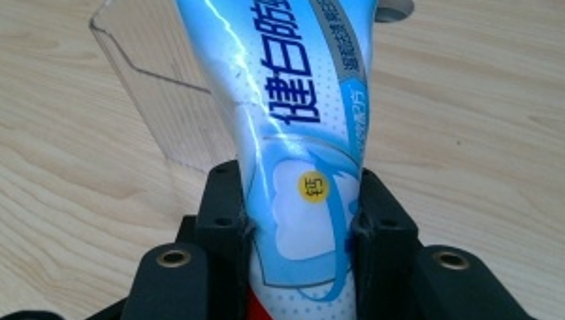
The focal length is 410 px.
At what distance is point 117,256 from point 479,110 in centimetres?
25.1

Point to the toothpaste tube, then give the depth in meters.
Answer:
(285, 132), 0.084 meters

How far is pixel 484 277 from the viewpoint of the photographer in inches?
2.77

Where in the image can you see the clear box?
(159, 96)

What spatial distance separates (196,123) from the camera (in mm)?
218

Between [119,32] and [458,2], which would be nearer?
[119,32]

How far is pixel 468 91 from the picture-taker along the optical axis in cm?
29.6

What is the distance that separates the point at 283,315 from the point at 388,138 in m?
0.21

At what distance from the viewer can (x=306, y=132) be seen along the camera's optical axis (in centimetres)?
8.5

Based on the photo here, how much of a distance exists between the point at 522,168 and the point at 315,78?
0.704 ft

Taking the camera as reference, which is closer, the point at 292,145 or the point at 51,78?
the point at 292,145

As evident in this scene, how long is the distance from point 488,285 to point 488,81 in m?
0.27

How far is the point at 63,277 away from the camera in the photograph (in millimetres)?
226

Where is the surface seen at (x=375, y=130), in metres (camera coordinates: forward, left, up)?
(0.279, -0.061, 0.019)

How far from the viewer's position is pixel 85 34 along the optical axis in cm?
37.6

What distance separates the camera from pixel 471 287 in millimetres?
68

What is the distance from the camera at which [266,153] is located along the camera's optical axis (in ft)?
0.27

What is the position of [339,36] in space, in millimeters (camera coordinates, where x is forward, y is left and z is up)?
(93, -13, 27)

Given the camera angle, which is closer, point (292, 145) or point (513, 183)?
point (292, 145)
